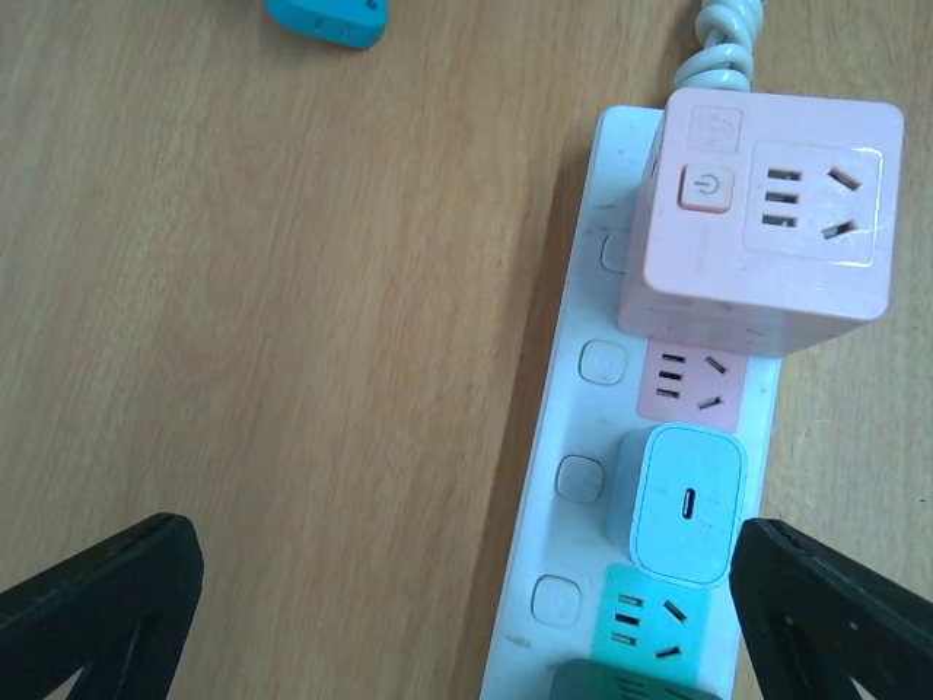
Q1. If the pale blue charger at x=688, y=503 were slid sideways to the nearer side edge of the photo, which edge would it reach, right or left?
A1. Right

Q2. In a left-right flipped copy of this image, is the pink cube at x=766, y=219 to the left or right of the gripper?
A2. Left

Q3. Would nudging the strip at x=576, y=423 leftward in the camera's view give it more room from the pink cube at x=766, y=219?
A3. Yes

Q4. Assuming x increases rightward, does the pale blue charger at x=688, y=503 have a larger x-coordinate than the image's centre pixel?
A4. Yes

